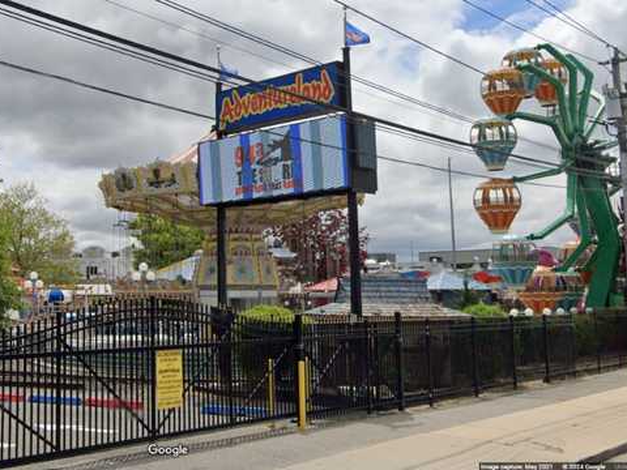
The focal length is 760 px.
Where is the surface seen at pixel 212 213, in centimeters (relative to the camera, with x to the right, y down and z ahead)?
(-474, -101, 3536)

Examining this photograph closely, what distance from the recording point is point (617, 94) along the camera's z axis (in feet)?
78.0

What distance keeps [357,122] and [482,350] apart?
25.2ft

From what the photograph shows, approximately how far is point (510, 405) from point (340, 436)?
540cm

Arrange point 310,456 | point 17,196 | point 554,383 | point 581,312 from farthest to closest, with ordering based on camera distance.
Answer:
point 17,196 → point 581,312 → point 554,383 → point 310,456

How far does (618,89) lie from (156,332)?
1803 centimetres

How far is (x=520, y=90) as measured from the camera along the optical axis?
3492 centimetres

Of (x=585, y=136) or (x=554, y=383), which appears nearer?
(x=554, y=383)

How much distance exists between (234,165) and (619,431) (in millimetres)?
16905

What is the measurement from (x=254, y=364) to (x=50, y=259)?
175ft

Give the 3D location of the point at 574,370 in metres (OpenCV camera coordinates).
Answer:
(7.50, 3.90, 22.37)

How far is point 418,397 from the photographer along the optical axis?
15755 millimetres

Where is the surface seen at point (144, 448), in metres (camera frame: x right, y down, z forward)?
(-2.46, 3.10, 10.93)

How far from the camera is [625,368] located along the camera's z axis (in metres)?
25.1

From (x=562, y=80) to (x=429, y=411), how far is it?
26.3 meters

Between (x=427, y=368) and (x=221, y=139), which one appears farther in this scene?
(x=221, y=139)

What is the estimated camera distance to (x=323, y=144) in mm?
23189

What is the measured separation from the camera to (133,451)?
10.8 m

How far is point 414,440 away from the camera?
1180cm

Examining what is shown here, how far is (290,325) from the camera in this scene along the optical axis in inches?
544

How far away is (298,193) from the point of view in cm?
2457

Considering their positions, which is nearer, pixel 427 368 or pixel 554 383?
pixel 427 368

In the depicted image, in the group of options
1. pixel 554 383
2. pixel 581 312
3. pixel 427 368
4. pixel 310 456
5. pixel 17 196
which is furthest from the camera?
pixel 17 196
